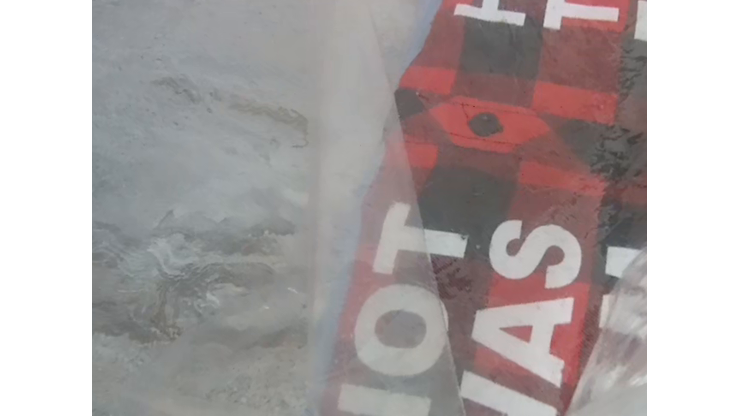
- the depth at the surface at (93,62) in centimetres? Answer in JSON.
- {"estimate_cm": 40.5}
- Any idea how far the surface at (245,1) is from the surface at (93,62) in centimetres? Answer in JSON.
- {"estimate_cm": 9.6}
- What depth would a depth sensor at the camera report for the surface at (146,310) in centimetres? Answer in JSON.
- {"estimate_cm": 31.8}
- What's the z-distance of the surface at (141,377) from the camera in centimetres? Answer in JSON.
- {"estimate_cm": 30.2}
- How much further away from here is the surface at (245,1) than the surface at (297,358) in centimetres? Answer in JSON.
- {"estimate_cm": 11.6}
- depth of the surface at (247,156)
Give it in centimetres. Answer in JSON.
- {"estimate_cm": 34.6}
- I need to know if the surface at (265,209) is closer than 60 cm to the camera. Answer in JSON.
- {"estimate": true}
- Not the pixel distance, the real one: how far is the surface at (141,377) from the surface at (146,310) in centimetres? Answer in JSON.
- {"estimate_cm": 3.1}
